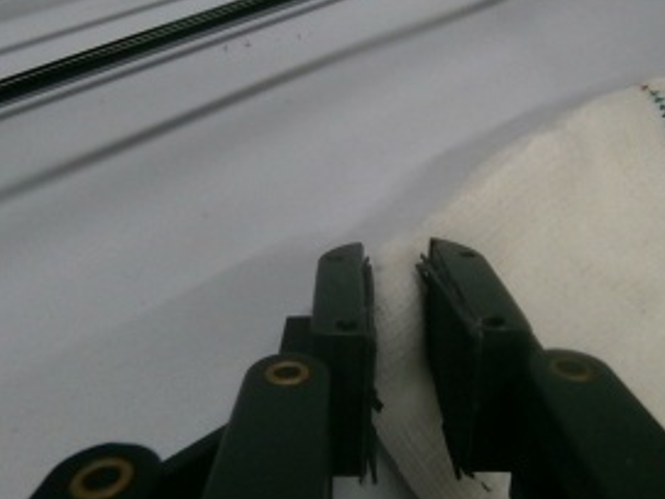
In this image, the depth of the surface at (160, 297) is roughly 109 millimeters.
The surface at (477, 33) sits 162 millimeters from the camera.
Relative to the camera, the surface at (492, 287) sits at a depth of 78 millimeters.
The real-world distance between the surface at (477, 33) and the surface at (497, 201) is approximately 87 millimeters.
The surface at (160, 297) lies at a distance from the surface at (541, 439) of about 78 millimeters.
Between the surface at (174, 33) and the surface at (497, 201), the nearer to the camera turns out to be the surface at (497, 201).
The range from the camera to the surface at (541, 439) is 60 millimeters.
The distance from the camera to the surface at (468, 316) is 73 millimeters.
